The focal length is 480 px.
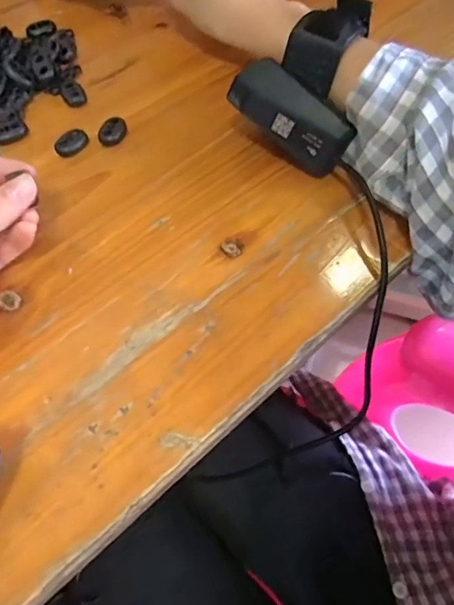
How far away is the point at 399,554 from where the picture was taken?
0.413 meters

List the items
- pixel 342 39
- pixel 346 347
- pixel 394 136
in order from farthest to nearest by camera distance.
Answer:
pixel 346 347, pixel 342 39, pixel 394 136

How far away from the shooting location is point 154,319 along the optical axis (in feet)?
0.800

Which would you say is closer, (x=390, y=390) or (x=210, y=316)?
(x=210, y=316)

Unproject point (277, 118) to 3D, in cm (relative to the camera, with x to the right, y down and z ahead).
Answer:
(2.8, -10.3, 26.1)

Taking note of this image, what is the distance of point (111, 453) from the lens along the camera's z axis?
216 millimetres

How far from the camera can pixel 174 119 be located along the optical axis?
30.7 centimetres

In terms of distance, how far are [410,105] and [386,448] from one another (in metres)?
0.361

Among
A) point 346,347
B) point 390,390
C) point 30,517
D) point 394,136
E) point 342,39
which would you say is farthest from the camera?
point 346,347

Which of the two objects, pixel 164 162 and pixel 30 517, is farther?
pixel 164 162

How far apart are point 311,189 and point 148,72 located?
15.3 cm

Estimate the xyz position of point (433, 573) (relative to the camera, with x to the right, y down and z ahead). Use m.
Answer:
(0.172, 0.224, 0.404)

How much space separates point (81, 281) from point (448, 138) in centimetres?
20.2

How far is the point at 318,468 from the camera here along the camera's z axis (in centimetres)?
44.5

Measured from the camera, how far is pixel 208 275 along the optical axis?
0.836 ft

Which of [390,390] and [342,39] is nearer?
[342,39]

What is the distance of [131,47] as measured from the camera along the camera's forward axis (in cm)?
34.8

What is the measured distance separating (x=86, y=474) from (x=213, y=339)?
81mm

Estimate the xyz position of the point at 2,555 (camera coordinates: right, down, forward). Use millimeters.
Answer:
(-88, 99, 199)

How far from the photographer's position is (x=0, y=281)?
257 millimetres

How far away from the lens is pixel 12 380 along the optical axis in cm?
23.3

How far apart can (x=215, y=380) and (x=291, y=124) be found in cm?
14.5

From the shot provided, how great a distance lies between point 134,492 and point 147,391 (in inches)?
1.68
